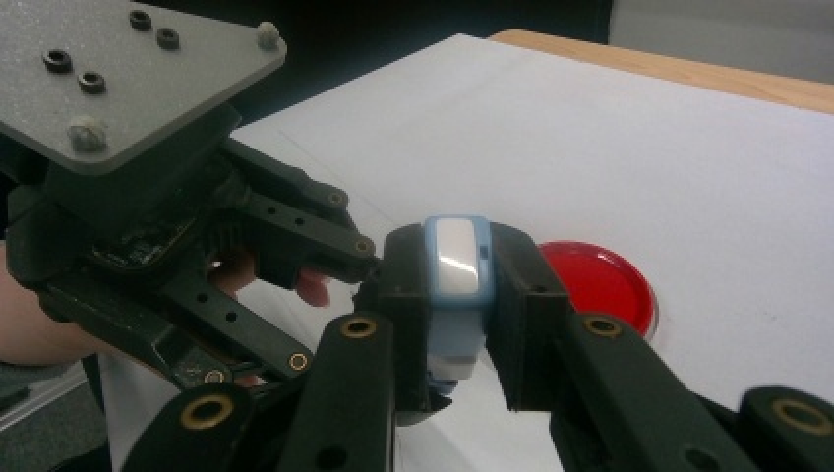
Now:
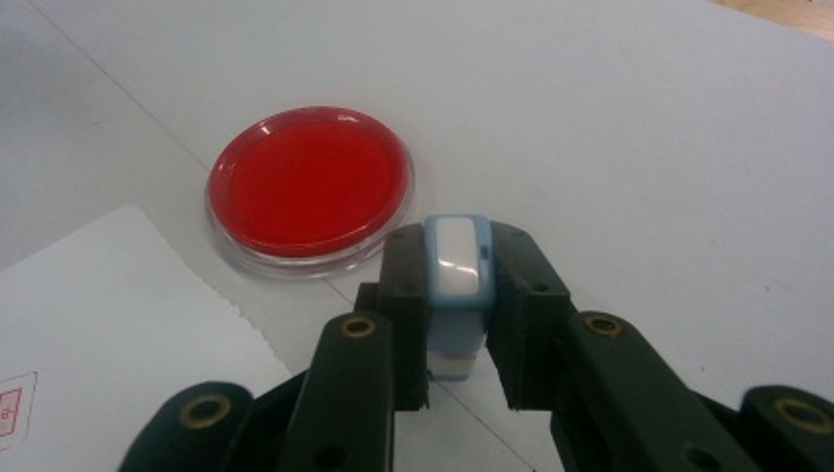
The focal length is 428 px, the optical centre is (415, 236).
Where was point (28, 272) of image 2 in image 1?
hidden
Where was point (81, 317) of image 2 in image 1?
hidden
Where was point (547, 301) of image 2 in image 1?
on the gripper
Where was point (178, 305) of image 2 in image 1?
[482, 391]
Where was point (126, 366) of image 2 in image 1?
[457, 434]
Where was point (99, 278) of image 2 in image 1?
hidden
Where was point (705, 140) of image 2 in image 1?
out of view
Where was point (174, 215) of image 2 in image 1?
hidden
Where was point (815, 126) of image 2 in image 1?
out of view
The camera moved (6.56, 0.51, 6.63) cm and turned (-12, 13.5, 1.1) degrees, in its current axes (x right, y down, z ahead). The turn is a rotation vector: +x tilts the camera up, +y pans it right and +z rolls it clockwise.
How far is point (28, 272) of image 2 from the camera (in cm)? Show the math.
In image 1: hidden, so can't triangulate
Depth: about 15.6 cm
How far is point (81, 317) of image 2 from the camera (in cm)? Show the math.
In image 1: hidden, so can't triangulate
Depth: about 14.5 cm
